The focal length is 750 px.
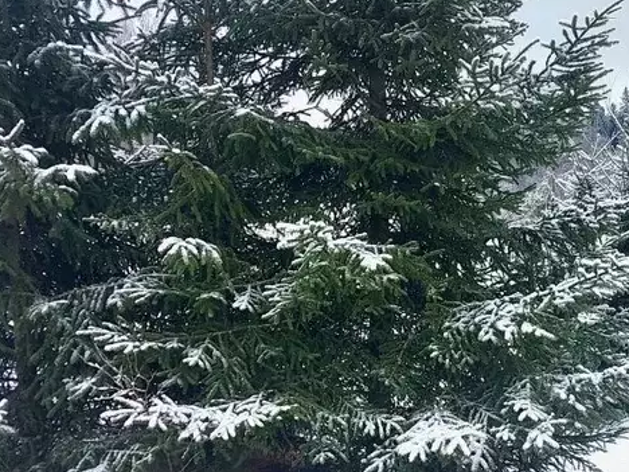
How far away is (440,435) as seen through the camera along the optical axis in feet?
13.1

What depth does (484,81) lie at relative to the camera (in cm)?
497

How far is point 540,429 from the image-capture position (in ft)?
13.3

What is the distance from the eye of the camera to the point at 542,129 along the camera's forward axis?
494 cm

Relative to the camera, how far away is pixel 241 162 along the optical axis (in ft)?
16.2

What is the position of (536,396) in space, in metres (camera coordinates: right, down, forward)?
(1.39, 0.99, 4.51)

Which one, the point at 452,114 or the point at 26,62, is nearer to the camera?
the point at 452,114

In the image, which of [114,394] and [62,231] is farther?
[62,231]

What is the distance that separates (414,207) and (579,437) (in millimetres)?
1906

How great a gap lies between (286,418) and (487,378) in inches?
52.7

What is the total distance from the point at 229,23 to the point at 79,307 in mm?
2114

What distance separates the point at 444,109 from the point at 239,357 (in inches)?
81.9

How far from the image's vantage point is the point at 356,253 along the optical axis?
423cm

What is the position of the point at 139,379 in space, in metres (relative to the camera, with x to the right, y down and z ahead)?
(-1.06, 0.89, 4.69)

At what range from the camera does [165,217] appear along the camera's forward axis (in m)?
4.81

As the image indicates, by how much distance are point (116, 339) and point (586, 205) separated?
324cm

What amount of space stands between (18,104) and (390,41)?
100 inches

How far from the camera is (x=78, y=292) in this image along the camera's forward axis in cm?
494

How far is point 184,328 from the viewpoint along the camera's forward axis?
15.7 ft

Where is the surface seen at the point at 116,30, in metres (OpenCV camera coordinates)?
(-1.40, -1.45, 5.78)

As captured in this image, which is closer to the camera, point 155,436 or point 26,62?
point 155,436
